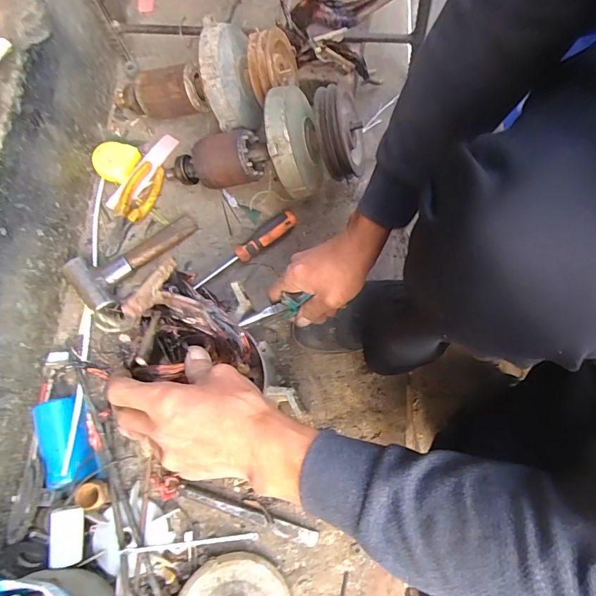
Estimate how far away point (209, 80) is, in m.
0.571
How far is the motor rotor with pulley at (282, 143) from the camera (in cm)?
60.2
